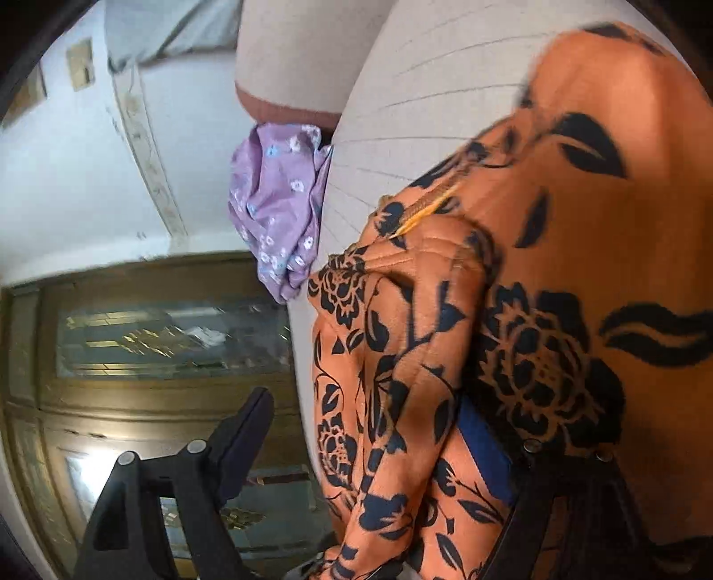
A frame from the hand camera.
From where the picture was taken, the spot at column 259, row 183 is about 45 cm away.
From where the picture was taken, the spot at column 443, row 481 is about 9 cm away.
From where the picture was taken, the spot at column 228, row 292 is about 117 cm away.
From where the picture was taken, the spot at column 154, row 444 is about 88 cm away.
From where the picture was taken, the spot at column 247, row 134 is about 66 cm away.
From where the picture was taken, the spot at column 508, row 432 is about 8 cm away.
